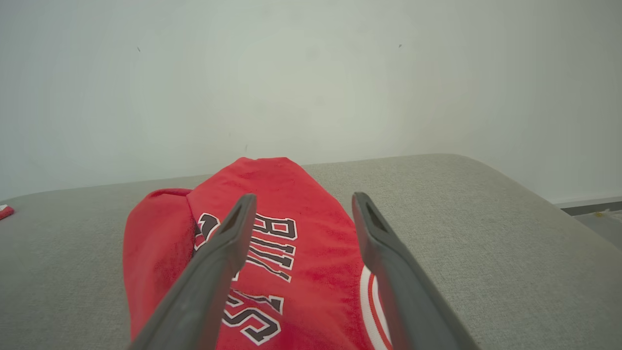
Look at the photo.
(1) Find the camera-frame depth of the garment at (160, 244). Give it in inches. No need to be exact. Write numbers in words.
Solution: nine inches
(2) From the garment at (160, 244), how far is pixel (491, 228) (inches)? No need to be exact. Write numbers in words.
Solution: fourteen inches
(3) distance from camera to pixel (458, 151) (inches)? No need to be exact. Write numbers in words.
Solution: twenty-five inches
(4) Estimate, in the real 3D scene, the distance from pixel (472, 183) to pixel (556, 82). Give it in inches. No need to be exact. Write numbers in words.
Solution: eighteen inches
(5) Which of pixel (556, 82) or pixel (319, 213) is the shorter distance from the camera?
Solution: pixel (319, 213)
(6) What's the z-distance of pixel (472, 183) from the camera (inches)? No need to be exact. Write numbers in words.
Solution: fourteen inches
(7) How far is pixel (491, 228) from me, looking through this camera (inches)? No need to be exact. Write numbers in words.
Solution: ten inches
